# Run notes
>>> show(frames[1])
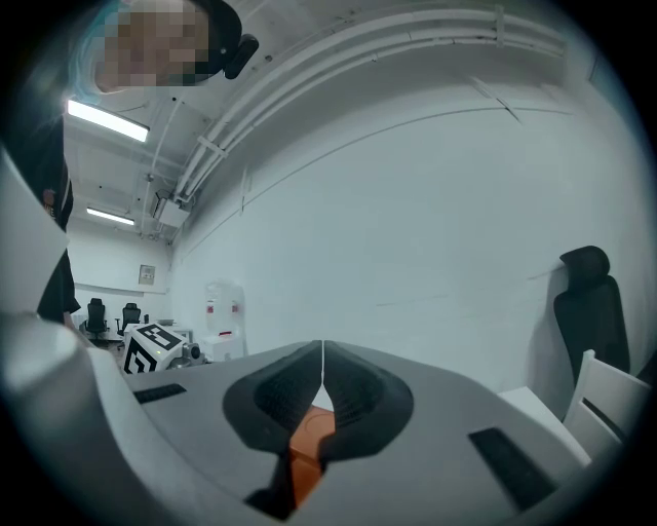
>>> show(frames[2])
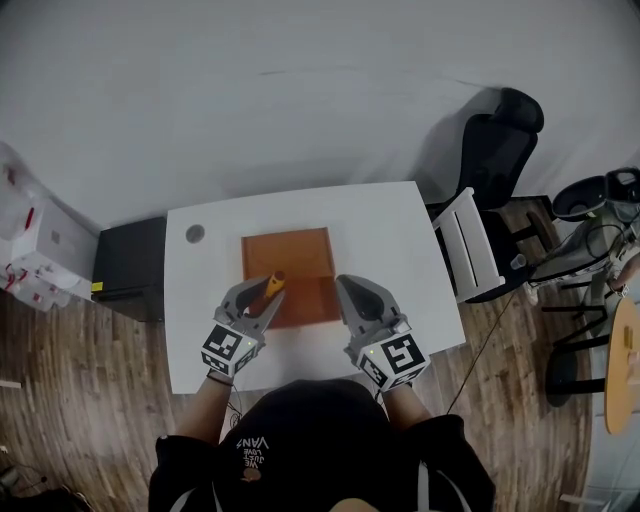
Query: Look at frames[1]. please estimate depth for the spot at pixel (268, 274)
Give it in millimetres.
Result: approximately 1115 mm
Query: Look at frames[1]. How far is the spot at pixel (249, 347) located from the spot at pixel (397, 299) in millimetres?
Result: approximately 1183 mm
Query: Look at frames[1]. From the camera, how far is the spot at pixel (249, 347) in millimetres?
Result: approximately 1102 mm
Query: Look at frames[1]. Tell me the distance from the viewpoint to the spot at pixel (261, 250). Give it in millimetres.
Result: approximately 1210 mm
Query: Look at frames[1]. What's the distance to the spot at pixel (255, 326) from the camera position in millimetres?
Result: approximately 1107 mm
